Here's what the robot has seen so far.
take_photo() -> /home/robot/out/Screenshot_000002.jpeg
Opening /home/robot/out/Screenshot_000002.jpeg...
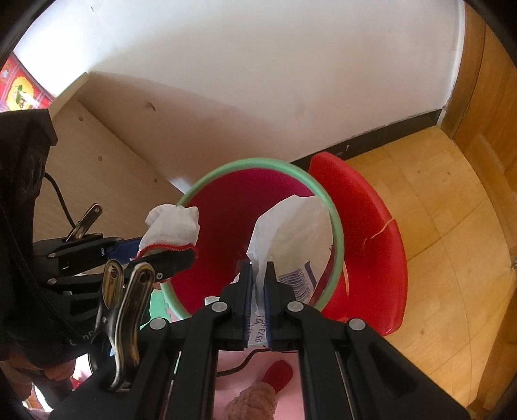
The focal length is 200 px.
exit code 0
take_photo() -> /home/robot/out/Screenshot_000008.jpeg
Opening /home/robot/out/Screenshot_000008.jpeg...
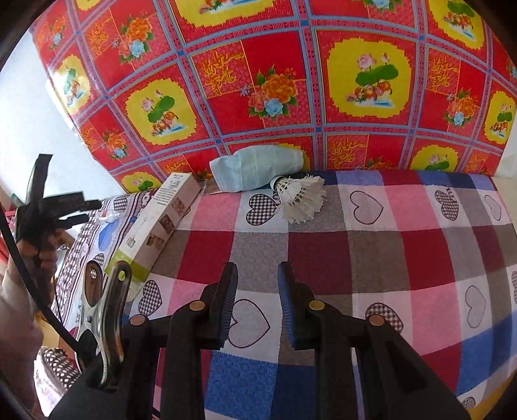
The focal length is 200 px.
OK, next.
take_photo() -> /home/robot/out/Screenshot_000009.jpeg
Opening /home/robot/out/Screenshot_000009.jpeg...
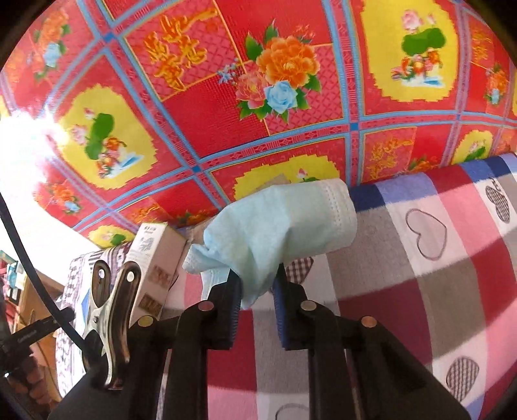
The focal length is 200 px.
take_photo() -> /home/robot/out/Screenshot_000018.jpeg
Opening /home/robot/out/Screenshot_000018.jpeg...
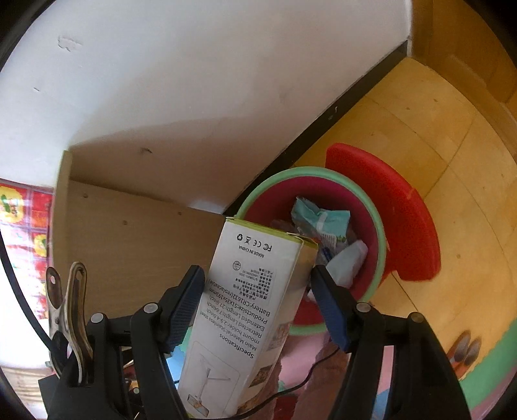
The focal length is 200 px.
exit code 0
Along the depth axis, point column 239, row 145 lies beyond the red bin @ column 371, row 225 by 308 mm.
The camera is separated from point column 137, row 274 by 291 mm.
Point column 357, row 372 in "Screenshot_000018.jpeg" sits 44 mm from the camera.
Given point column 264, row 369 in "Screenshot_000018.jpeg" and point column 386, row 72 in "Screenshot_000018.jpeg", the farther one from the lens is point column 386, row 72 in "Screenshot_000018.jpeg".
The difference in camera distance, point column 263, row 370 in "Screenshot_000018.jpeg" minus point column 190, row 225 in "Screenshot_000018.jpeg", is -447 mm.
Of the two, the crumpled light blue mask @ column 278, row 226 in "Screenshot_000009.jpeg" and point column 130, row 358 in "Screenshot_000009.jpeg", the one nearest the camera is point column 130, row 358 in "Screenshot_000009.jpeg".
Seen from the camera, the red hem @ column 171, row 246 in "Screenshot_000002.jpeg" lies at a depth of 123 mm.
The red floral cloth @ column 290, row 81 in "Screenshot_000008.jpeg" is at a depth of 193 mm.
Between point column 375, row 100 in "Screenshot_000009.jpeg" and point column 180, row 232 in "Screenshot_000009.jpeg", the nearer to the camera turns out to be point column 375, row 100 in "Screenshot_000009.jpeg".
